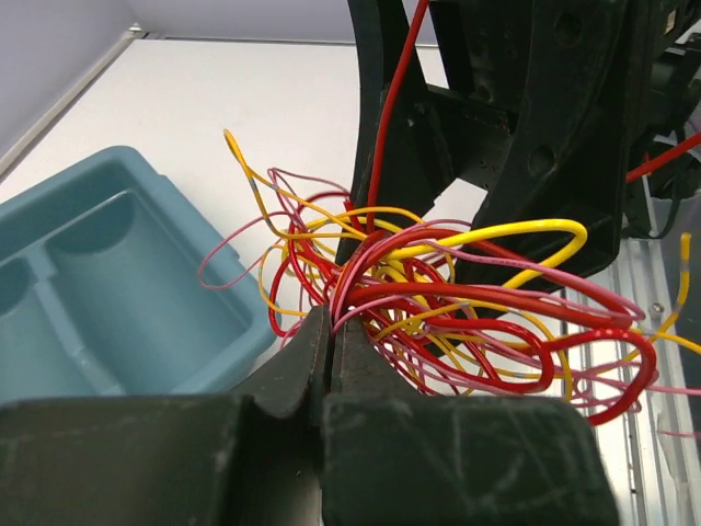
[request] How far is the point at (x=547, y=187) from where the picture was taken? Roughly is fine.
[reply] Roughly 126 millimeters
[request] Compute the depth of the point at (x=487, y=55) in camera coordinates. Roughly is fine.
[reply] Roughly 150 millimeters
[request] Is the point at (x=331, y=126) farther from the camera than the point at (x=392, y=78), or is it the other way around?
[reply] The point at (x=331, y=126)
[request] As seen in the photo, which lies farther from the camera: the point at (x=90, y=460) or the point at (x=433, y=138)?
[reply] The point at (x=433, y=138)
